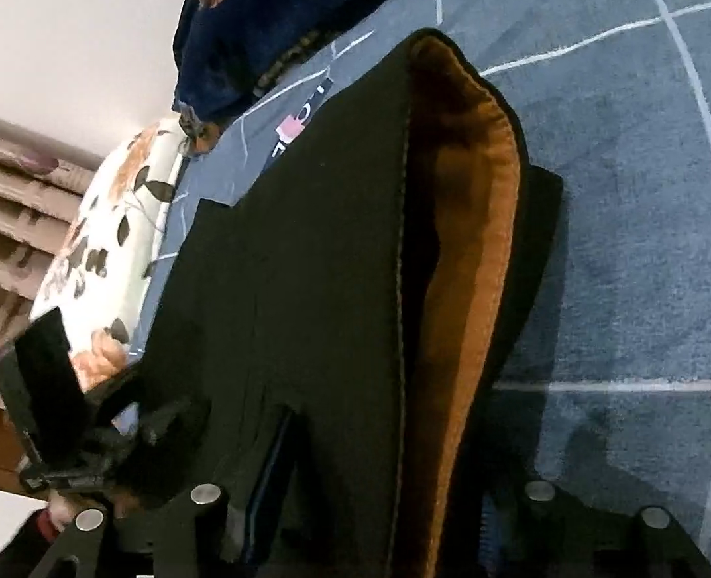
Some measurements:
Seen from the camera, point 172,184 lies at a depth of 64 centimeters.
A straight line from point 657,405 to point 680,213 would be 5 centimeters long.
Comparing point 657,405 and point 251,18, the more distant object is point 251,18.
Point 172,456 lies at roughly 22 centimeters from the camera.
